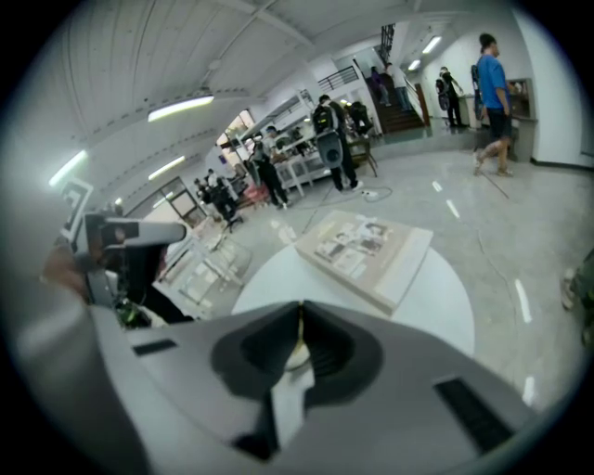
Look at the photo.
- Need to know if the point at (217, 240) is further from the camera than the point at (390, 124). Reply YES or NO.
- NO.
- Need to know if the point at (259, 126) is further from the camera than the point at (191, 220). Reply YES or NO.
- NO.
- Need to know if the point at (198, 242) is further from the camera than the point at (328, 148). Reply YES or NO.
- NO.
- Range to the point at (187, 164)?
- About 4.00 meters.
